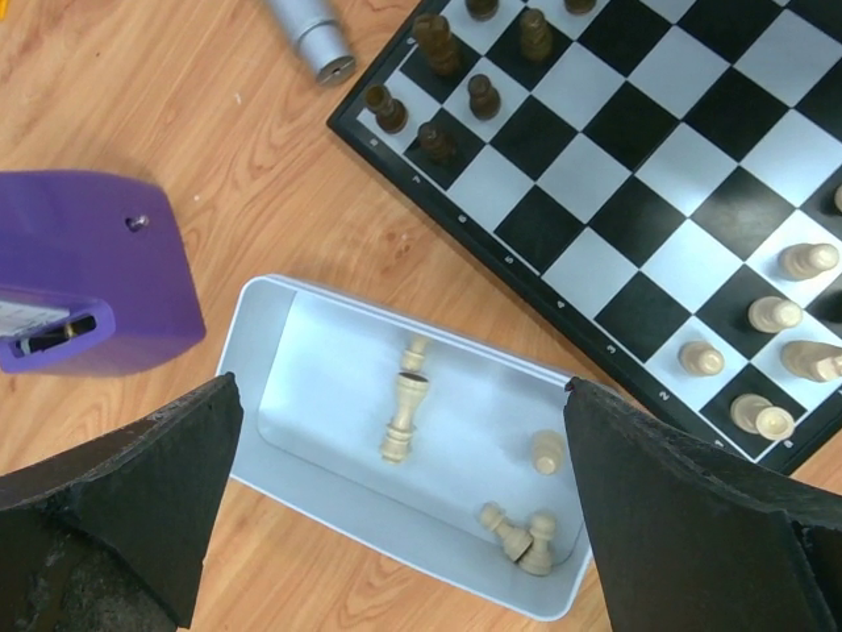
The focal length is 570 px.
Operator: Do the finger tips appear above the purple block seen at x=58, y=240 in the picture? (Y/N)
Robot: N
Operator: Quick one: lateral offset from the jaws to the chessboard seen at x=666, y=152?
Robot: Right 12.1cm
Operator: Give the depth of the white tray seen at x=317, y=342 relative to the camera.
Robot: Roughly 32.4cm
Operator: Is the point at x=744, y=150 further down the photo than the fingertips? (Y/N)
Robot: N
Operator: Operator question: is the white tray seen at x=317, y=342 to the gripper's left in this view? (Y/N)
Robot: Y
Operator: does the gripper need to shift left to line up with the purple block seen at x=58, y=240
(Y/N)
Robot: Y
